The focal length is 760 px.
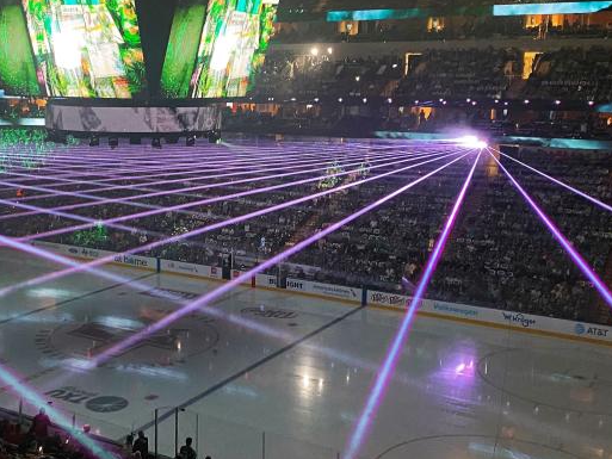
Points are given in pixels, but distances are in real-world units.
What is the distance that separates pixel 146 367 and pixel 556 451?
879 centimetres

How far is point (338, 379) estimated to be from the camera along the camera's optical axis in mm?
17432

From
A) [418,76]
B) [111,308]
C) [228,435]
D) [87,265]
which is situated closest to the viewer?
[228,435]

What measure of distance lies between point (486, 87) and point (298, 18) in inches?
389

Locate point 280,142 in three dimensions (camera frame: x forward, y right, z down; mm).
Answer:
(36596, -1234, -4196)

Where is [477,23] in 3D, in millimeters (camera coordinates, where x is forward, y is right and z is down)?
(36643, 7956, -9691)

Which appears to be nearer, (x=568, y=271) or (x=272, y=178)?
(x=568, y=271)

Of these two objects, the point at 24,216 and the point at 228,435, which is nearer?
the point at 228,435

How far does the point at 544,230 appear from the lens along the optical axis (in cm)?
2534

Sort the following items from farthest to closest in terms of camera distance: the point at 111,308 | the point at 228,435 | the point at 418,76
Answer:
the point at 418,76
the point at 111,308
the point at 228,435

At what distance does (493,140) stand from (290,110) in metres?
10.6

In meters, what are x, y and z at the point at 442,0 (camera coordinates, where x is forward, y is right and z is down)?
(36.93, 6.39, -10.91)

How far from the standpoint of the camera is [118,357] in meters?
18.2

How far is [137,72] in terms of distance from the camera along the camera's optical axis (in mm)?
16078

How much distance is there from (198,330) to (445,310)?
746 centimetres

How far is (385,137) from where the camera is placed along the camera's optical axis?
1312 inches

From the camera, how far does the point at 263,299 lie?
24422 millimetres

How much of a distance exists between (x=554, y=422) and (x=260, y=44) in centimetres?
1144

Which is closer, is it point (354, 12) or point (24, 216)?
point (24, 216)

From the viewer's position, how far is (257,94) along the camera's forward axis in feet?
124

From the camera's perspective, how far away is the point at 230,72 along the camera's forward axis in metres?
18.9

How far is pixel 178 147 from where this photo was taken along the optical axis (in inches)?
1361

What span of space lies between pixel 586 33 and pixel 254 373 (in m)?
24.6
